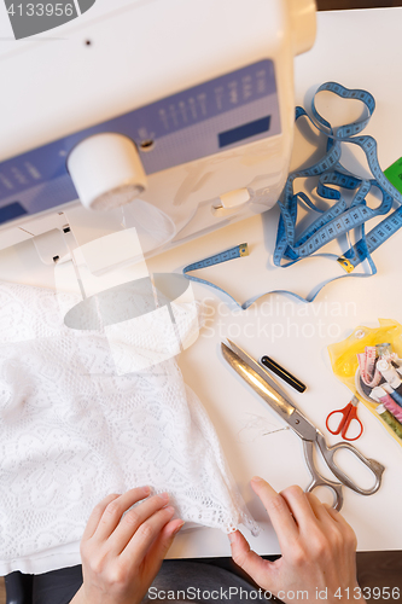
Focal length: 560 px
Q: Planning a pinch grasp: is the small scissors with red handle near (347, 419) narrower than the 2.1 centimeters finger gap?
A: No
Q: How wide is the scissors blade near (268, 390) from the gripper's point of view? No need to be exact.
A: Approximately 2 centimeters
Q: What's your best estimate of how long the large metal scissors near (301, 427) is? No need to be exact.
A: Approximately 23 centimeters
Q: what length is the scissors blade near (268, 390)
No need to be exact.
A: Approximately 15 centimeters
